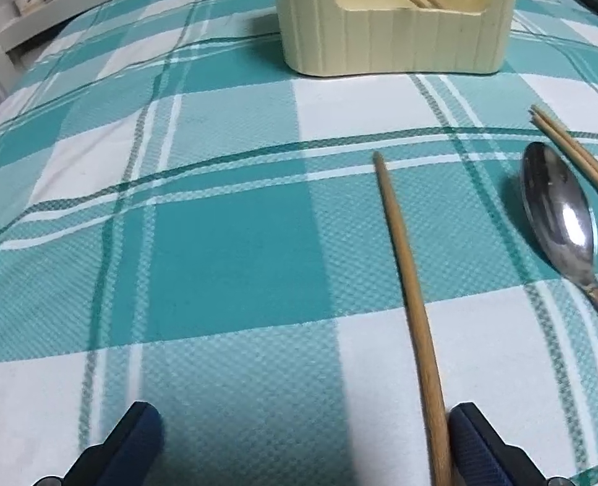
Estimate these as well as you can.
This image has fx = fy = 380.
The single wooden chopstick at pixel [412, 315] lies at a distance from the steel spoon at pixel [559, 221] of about 8 cm.
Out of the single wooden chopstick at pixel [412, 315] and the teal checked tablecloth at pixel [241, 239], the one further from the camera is the teal checked tablecloth.
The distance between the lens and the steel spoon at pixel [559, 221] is 13 cm.
